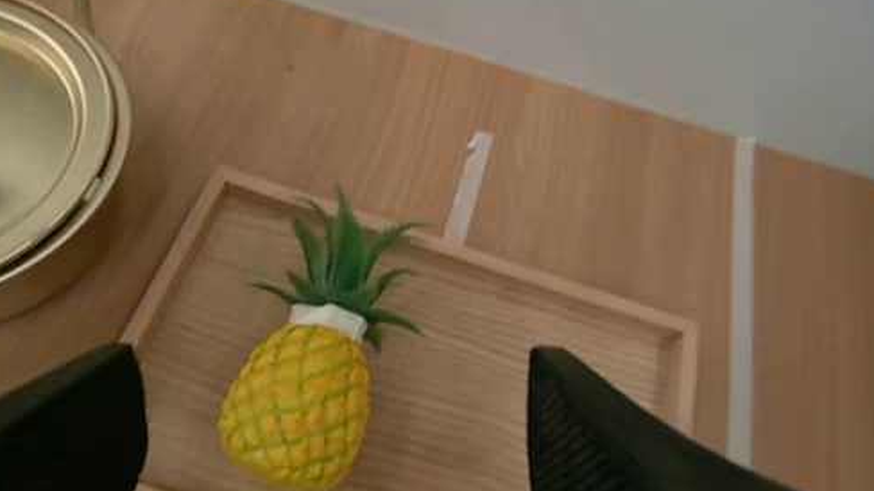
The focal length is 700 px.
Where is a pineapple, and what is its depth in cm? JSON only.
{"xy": [296, 407], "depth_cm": 26.2}
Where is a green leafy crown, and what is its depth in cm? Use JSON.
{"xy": [341, 258], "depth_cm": 30.5}
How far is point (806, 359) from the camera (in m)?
0.371
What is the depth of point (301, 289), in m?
0.298
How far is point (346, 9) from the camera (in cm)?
45.4
